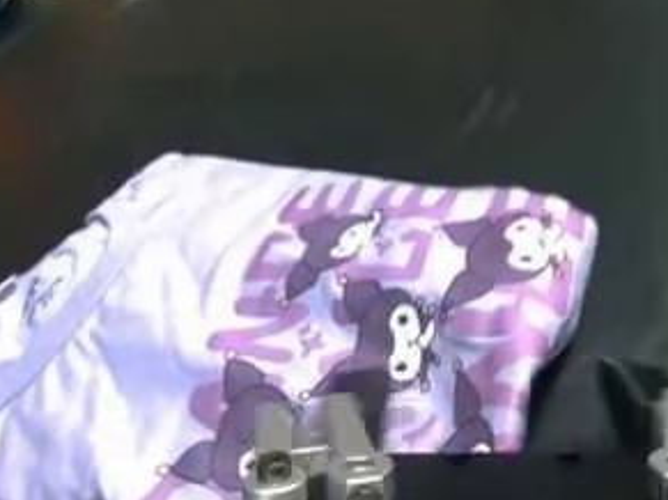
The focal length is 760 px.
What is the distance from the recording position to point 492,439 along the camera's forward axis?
0.238 m

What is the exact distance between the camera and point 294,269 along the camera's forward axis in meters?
0.317

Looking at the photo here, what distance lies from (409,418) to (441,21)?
32.5 cm

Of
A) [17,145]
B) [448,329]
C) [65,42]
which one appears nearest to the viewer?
[448,329]

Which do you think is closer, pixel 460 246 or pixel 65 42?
pixel 460 246

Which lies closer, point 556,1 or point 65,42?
point 556,1

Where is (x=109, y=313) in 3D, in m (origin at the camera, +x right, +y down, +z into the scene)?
(-0.094, 0.026, 0.347)

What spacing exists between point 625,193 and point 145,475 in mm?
225

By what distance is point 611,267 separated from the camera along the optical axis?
0.987ft

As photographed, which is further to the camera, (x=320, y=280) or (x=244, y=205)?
(x=244, y=205)

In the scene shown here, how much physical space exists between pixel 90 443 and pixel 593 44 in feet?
1.060

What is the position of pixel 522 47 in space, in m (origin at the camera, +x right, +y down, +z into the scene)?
(0.114, -0.123, 0.442)

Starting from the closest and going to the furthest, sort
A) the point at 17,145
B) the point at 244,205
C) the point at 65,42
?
the point at 244,205
the point at 17,145
the point at 65,42

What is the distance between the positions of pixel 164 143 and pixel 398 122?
0.178 metres

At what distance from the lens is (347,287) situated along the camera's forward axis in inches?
11.44

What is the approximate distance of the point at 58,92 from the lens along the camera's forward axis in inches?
26.53

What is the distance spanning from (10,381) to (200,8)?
1.427ft

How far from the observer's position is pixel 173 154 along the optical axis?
47.5 cm

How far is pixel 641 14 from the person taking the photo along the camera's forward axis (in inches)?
16.31

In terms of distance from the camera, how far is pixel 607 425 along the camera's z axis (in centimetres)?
25.5

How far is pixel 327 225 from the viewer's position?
0.327 m

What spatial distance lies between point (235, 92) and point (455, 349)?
34.5cm

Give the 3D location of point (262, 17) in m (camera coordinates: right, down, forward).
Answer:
(-0.056, -0.189, 0.621)
